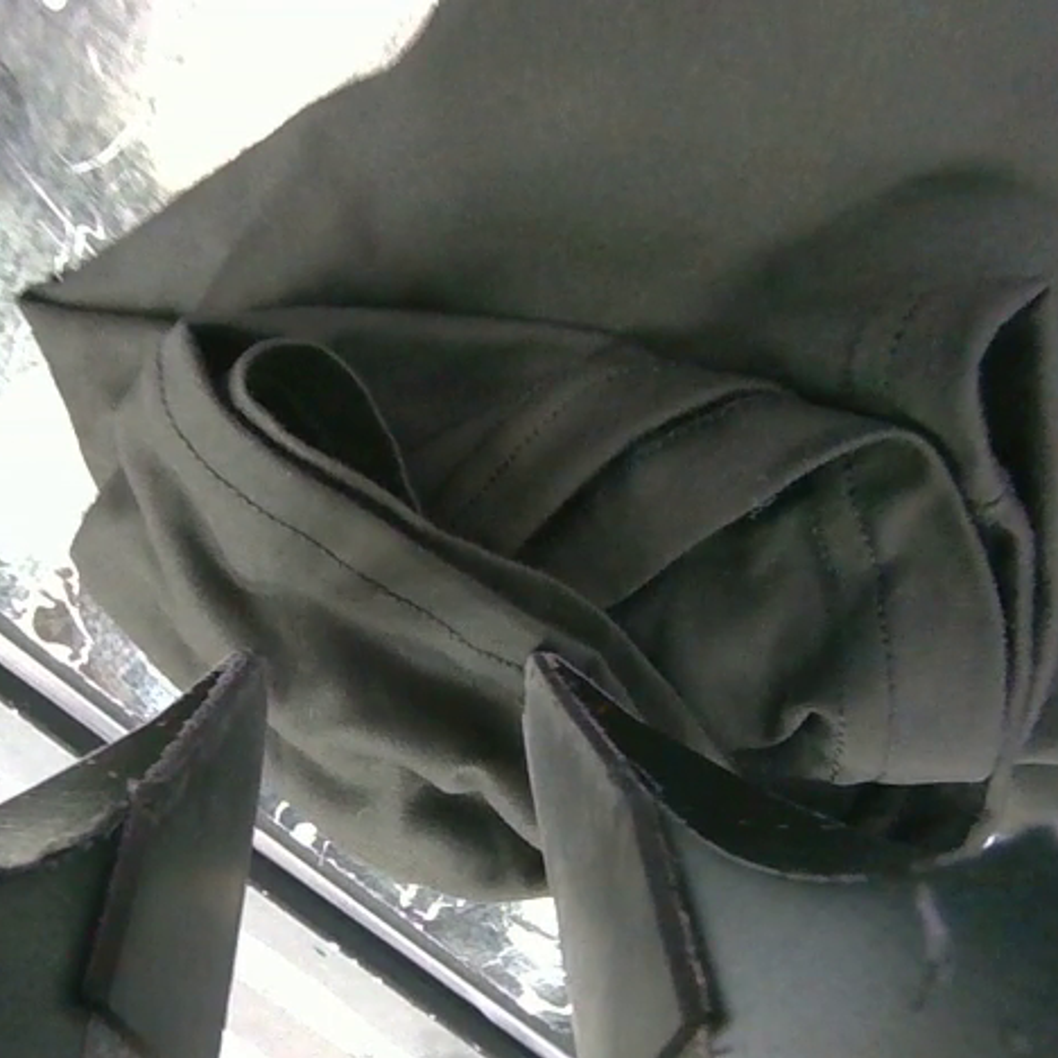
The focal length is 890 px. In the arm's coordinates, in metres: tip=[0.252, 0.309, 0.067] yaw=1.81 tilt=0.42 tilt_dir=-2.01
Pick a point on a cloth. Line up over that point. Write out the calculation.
Cloth: pixel (649, 340)
Going straight down, the gripper lands at: (400, 646)
Gap right in the picture ~ 0.031 m
Gap up in the picture ~ 0.044 m
Picture right, in the arm's axes = (cos(yaw), sin(yaw)) = (cos(1.81), sin(1.81)) = (-0.237, 0.972)
Picture up, in the arm's axes = (-sin(yaw), cos(yaw)) = (-0.972, -0.237)
Move = gap right * picture right + gap up * picture up = 0.031 * (-0.237, 0.972) + 0.044 * (-0.972, -0.237) = (-0.050, 0.020) m
Target = tip + move = (0.252, 0.309) + (-0.050, 0.020) = (0.202, 0.329) m
Distance to move = sqrt((-0.050)**2 + 0.020**2) = 0.054 m
Lined up before moving (within 0.02 m)? 0.054 >= 0.02, so no
